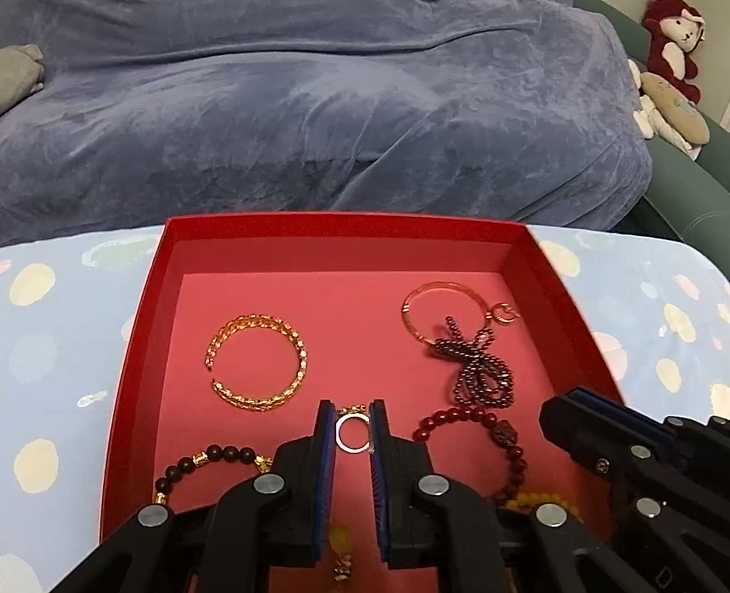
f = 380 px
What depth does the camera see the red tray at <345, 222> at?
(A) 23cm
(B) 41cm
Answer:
(A) 23cm
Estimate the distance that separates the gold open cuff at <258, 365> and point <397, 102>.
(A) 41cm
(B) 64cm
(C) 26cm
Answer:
(B) 64cm
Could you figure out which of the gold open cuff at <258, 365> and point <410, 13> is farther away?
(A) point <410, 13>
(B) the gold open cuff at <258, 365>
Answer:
(A) point <410, 13>
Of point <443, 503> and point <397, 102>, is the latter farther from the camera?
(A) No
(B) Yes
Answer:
(B) Yes
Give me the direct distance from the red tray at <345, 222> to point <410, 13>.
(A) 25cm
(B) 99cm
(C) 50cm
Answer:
(B) 99cm
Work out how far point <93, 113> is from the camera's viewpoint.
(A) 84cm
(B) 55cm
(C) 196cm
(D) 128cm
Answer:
(B) 55cm
